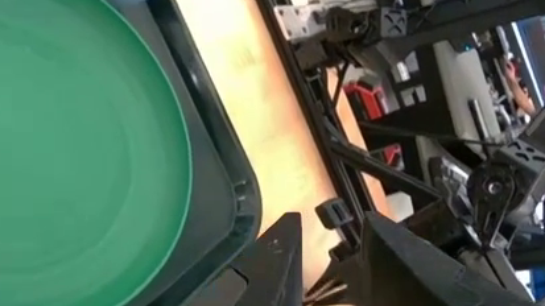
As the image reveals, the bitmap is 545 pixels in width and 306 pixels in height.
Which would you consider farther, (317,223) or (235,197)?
(317,223)

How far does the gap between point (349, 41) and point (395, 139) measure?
37.3 cm

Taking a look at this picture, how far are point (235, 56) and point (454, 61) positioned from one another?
2.179 feet

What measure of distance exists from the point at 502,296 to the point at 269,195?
0.457 meters

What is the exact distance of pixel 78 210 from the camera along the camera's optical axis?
32.0 centimetres

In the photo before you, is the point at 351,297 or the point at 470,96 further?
the point at 470,96

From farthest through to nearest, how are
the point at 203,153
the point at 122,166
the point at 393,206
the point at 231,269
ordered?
the point at 393,206, the point at 203,153, the point at 122,166, the point at 231,269

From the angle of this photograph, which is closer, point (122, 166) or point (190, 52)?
point (122, 166)

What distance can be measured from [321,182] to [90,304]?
396 millimetres

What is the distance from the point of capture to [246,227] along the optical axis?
0.451 m

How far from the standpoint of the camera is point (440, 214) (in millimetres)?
429

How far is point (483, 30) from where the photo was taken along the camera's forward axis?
512 millimetres

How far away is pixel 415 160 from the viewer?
868mm

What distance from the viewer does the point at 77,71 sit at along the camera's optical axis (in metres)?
0.351

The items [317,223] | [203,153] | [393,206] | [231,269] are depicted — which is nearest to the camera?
[231,269]

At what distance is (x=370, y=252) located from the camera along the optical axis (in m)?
0.094

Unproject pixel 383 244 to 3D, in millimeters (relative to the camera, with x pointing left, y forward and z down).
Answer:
(-22, 84, 18)

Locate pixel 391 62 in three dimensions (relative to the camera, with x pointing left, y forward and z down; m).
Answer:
(-0.163, 0.581, -0.124)

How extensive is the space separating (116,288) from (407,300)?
0.879 feet

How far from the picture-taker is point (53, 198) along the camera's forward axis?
0.308 metres

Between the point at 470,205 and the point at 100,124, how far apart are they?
355 mm

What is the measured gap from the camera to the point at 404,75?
0.932 m

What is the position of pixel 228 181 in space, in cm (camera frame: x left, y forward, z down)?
(4.6, 46.5, 3.1)
